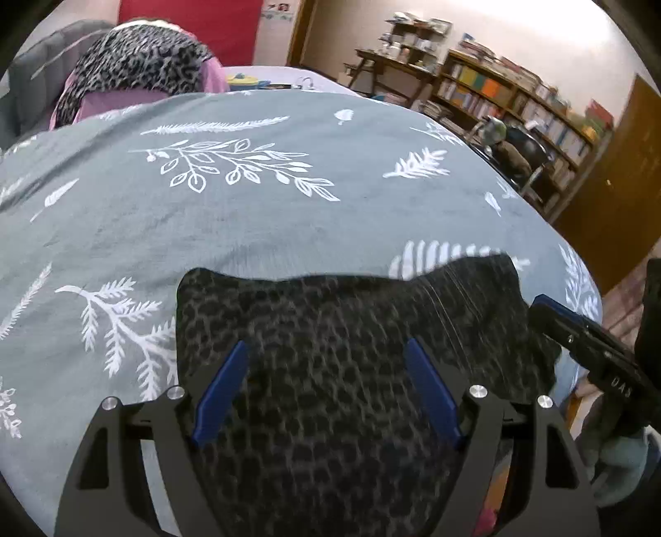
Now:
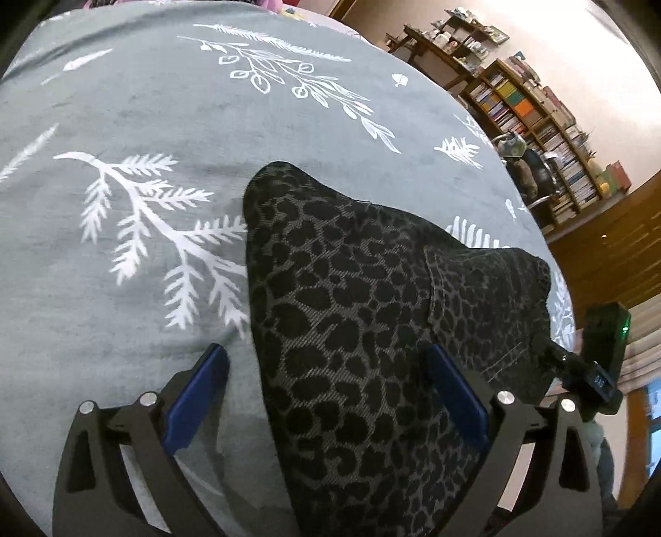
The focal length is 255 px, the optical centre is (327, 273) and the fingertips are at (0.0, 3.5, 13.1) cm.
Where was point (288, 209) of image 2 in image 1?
[190, 312]
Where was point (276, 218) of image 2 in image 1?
[182, 321]
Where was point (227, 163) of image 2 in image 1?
[168, 275]
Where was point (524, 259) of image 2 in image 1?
[467, 268]
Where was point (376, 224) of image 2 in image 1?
[265, 303]
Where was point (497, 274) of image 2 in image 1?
[417, 301]
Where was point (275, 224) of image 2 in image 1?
[182, 326]
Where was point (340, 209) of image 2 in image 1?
[225, 303]
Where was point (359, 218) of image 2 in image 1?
[245, 305]
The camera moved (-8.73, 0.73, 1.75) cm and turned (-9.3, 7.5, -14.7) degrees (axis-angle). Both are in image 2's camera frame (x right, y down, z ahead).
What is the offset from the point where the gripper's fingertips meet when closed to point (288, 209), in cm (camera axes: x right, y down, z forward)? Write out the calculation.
Match in image 1: (190, 312)
Lens distortion: too large to triangulate
Depth by eye ≈ 11.3 cm
Right of the camera = (x - centre x) × depth / focal length = (288 - 327) × 11.3 / 255 = -1.7 cm
Down from the camera = (y - centre y) × depth / focal length = (209 - 273) × 11.3 / 255 = -2.8 cm
Offset = (right, down, depth) - fingertips = (-1.7, -2.8, 11.3) - (0.0, 3.5, 13.1) = (-1.7, -6.3, -1.8) cm
Between the fingers? no
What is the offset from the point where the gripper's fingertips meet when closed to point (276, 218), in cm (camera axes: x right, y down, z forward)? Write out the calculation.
Match in image 1: (182, 321)
Lens distortion: too large to triangulate
Depth by eye ≈ 11.2 cm
Right of the camera = (x - centre x) × depth / focal length = (276 - 327) × 11.2 / 255 = -2.2 cm
Down from the camera = (y - centre y) × depth / focal length = (218 - 273) × 11.2 / 255 = -2.4 cm
Offset = (right, down, depth) - fingertips = (-2.2, -2.4, 11.2) - (0.0, 3.5, 13.1) = (-2.2, -5.9, -1.9) cm
Between the fingers? no
